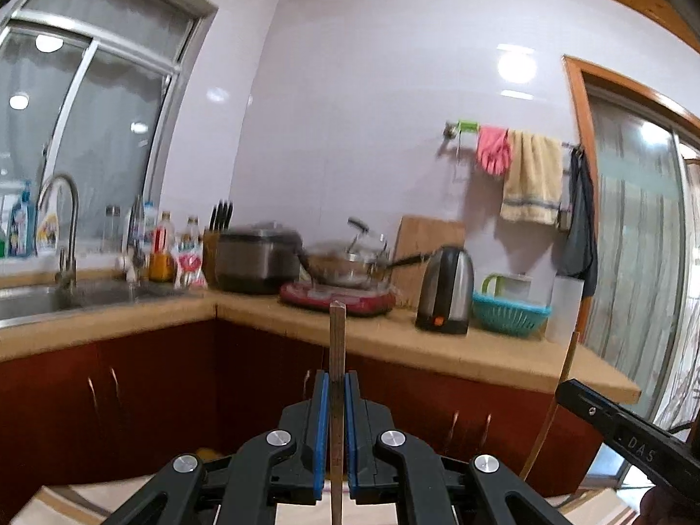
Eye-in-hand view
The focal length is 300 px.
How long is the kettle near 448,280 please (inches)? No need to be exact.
9 inches
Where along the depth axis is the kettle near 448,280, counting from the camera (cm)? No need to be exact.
68 centimeters
